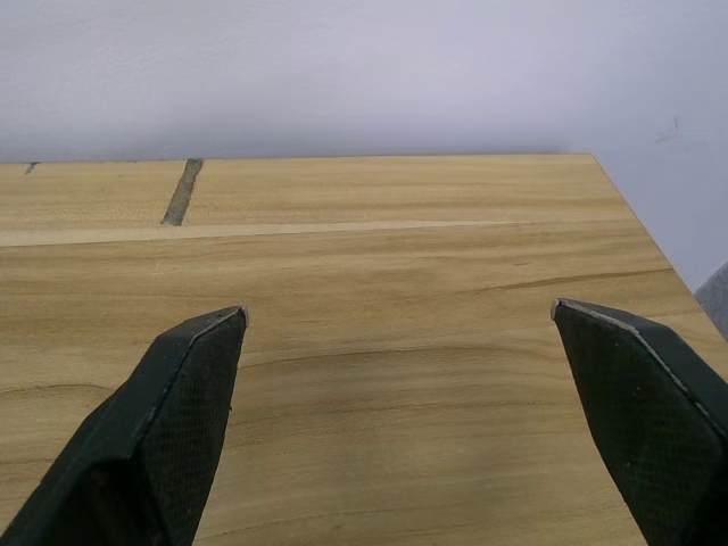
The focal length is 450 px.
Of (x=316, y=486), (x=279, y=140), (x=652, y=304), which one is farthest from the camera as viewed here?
(x=279, y=140)

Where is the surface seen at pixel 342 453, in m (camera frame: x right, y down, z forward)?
(-0.007, 0.056, 0.136)

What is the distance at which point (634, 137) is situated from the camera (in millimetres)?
290

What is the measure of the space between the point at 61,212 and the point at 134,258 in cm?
4.3

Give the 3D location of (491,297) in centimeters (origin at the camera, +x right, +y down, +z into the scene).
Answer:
(5.3, 1.0, 18.3)

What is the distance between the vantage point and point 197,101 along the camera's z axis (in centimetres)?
22.1

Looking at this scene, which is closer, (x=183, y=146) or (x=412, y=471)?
(x=412, y=471)

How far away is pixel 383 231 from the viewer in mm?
200

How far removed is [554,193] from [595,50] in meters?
0.08

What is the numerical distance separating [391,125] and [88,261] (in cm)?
16.6

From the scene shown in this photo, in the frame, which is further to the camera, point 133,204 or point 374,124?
point 374,124

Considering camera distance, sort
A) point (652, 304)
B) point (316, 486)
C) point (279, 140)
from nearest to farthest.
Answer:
point (316, 486), point (652, 304), point (279, 140)

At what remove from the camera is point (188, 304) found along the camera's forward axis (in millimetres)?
164

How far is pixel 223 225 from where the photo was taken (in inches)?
7.52

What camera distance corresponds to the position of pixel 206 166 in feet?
0.72

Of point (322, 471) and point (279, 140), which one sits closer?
point (322, 471)

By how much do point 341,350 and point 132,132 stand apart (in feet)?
0.55

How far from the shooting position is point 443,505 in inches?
5.10

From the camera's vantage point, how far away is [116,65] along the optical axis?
0.20 metres

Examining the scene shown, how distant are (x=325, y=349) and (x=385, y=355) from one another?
21mm

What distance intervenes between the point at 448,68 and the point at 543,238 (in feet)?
0.33

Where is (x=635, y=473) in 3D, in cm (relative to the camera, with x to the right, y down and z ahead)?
(4.4, 3.2, 7.1)

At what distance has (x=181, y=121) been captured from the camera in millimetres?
227
